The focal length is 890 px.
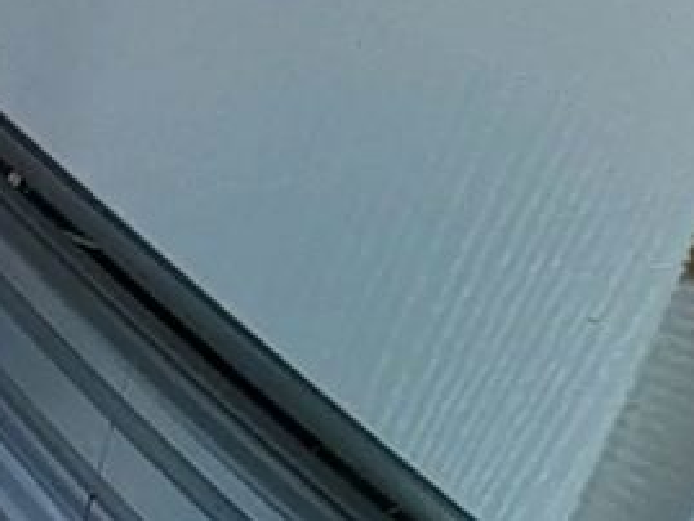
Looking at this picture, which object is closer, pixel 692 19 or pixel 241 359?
pixel 692 19

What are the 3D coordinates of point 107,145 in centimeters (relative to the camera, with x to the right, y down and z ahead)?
(-7.4, -3.6, 26.8)

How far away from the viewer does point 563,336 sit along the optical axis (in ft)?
0.61

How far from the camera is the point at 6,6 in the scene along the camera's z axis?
29.8 centimetres

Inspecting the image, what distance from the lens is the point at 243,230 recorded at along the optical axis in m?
0.24

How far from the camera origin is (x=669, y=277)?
17.2 cm

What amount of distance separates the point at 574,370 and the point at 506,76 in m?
0.07

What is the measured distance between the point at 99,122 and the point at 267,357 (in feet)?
0.31

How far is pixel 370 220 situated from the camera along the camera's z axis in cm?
21.3

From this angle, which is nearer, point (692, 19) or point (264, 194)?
point (692, 19)

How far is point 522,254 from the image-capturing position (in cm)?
19.1

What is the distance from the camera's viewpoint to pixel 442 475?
207mm

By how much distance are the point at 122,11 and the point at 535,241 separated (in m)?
0.15

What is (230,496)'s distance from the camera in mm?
234

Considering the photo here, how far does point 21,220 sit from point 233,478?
4.80 inches

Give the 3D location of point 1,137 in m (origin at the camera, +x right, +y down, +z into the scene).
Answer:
(-0.123, -0.046, 0.301)

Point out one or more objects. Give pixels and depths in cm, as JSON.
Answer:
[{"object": "aluminium rail", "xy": [174, 452], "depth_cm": 24.5}]
